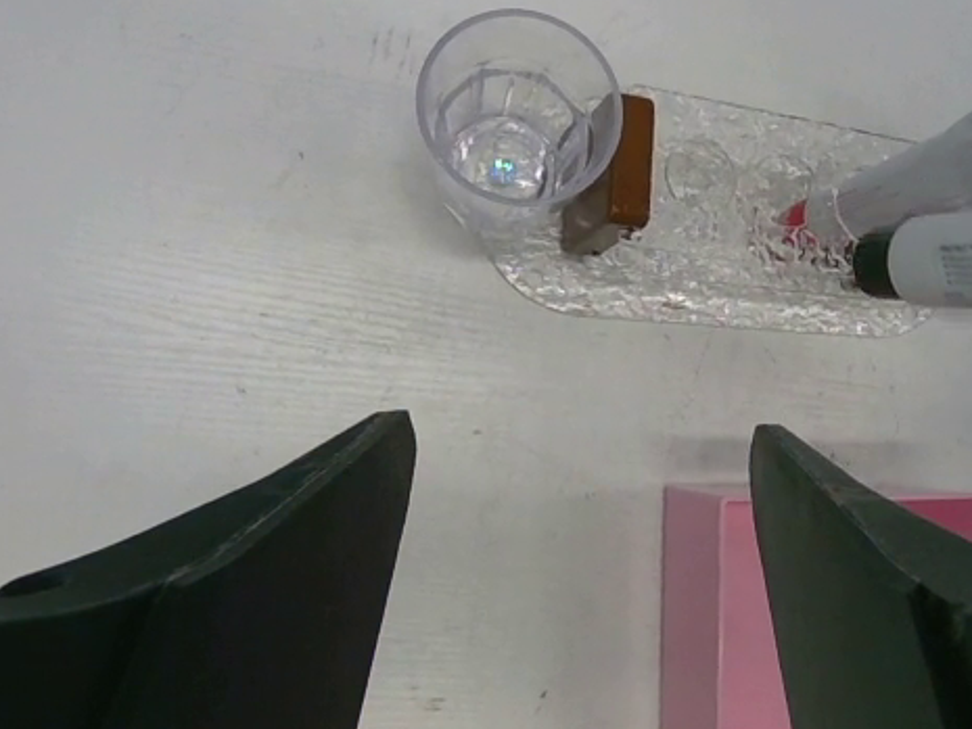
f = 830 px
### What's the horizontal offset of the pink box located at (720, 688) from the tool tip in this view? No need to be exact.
Lining my fingers up with the pink box takes a sideways move of 5 cm to the right.

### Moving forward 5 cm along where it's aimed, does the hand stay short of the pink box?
No

